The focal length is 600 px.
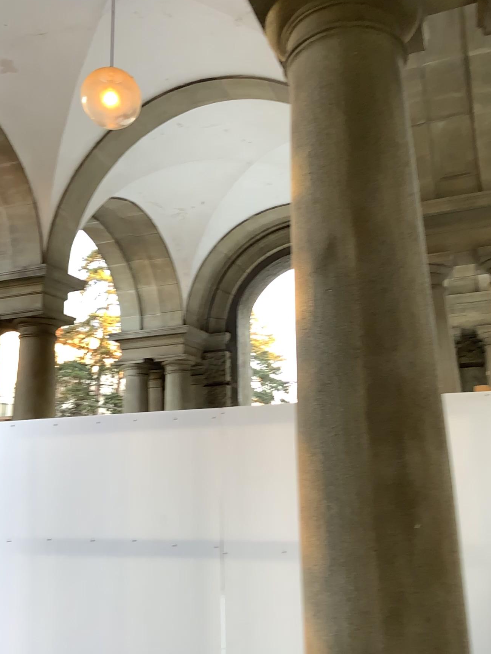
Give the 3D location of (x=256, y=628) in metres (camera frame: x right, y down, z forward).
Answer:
(0.08, 2.12, 4.27)

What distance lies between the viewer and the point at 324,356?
5.11 feet

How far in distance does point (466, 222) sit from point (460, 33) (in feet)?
4.40

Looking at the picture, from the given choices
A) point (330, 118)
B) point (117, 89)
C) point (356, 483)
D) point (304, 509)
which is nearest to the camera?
point (356, 483)

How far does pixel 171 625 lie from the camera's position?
14.7 ft

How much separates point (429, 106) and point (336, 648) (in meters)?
4.08

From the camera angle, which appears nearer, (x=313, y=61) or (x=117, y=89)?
(x=313, y=61)

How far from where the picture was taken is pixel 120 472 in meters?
4.90

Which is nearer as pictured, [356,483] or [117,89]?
[356,483]

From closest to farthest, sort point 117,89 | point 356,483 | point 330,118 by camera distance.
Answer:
1. point 356,483
2. point 330,118
3. point 117,89

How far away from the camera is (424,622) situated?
136cm

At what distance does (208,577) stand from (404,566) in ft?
11.2

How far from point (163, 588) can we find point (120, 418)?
53.4 inches

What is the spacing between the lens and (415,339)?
1.54m

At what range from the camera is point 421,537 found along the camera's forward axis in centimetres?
141

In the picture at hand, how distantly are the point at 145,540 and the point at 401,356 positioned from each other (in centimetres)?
374

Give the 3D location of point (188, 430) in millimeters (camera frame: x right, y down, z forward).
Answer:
(-448, 811, 4759)

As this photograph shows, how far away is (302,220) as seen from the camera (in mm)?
1675

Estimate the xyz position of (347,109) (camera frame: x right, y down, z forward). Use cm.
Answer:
(28, -60, 166)

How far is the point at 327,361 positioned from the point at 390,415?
207 millimetres

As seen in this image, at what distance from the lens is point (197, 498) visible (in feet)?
15.2

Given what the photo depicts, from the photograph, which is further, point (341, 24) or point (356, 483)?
point (341, 24)

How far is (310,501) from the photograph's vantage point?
5.04ft
